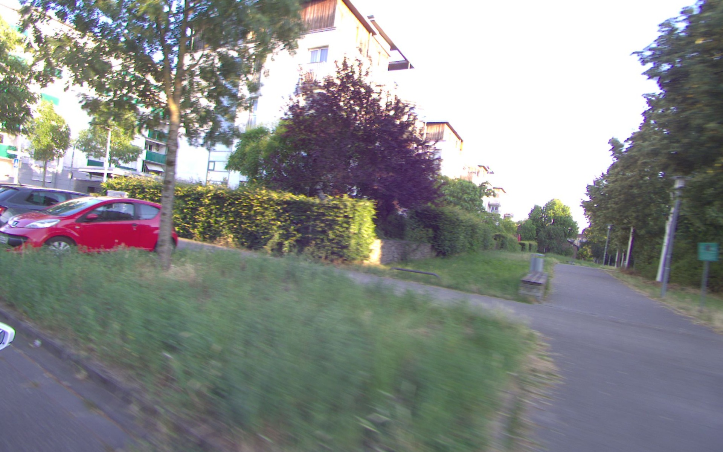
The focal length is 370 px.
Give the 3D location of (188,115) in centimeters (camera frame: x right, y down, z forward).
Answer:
(-365, -244, 777)

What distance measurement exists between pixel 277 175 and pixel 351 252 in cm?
794

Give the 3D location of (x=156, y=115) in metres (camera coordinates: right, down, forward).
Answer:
(-4.35, -2.43, 7.81)

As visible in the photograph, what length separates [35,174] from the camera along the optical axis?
38.7 metres

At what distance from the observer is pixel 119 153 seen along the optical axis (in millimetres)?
29945

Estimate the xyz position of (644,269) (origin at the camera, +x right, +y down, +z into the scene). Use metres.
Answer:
(20.97, 2.36, 27.74)

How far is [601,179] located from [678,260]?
1084cm

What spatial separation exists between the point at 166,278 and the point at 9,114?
15.3 m

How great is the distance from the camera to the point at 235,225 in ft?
44.2

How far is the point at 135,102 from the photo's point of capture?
7.73 metres

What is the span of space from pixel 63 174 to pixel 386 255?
142ft

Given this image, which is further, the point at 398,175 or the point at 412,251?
the point at 412,251

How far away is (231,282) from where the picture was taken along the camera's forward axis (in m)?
5.88

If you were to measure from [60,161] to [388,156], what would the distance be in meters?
43.7

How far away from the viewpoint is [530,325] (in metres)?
5.92

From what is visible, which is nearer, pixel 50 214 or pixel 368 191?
pixel 50 214

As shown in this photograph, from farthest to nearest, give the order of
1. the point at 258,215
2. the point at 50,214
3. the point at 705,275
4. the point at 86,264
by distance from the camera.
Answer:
the point at 705,275
the point at 258,215
the point at 50,214
the point at 86,264

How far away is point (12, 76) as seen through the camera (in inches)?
564

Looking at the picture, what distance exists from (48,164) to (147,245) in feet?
138

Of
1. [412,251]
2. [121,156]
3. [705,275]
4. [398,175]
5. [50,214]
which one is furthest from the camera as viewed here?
[121,156]

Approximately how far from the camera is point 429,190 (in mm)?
14831

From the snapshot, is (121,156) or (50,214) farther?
(121,156)

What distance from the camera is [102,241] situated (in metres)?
8.33
